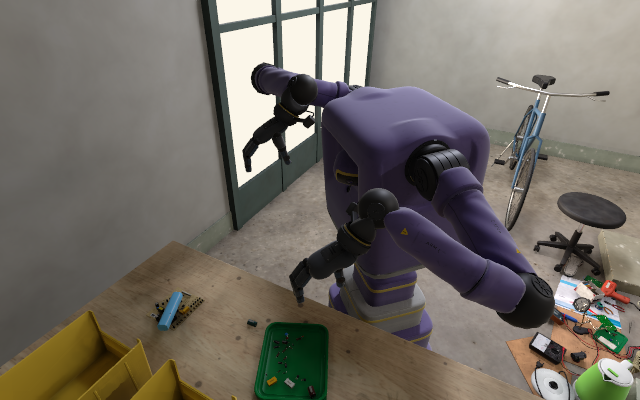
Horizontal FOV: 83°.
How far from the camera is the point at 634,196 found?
10.103 feet

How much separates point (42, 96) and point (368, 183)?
4.069 feet

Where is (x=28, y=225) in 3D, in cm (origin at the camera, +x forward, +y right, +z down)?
(137.5, -110.7, 9.7)

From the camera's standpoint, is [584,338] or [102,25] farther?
[584,338]

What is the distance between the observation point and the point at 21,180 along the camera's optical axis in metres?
1.313

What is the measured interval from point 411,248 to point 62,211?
58.55 inches

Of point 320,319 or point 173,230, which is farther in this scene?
point 173,230

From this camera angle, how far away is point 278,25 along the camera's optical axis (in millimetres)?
2334

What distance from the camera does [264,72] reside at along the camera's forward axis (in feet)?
3.224

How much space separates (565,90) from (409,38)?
157.3cm

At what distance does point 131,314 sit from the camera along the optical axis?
86.2 cm

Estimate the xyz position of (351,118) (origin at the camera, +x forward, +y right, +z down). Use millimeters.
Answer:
(959, 83, -216)

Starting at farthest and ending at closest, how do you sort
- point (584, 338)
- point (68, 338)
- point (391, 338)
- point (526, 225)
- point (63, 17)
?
point (526, 225) → point (584, 338) → point (63, 17) → point (391, 338) → point (68, 338)

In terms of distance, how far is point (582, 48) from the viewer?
3.188 m

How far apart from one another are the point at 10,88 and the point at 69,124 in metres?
0.222

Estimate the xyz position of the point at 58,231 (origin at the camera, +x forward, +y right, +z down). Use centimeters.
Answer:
(148.3, -107.1, 12.9)

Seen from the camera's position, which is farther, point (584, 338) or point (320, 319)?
point (584, 338)

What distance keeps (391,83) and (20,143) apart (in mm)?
3589

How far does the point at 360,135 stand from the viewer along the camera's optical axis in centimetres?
88.4

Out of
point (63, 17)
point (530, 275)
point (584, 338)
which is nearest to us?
point (530, 275)

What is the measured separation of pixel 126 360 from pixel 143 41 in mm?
1428

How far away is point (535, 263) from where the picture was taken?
2357mm

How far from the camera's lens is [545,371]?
1708 millimetres
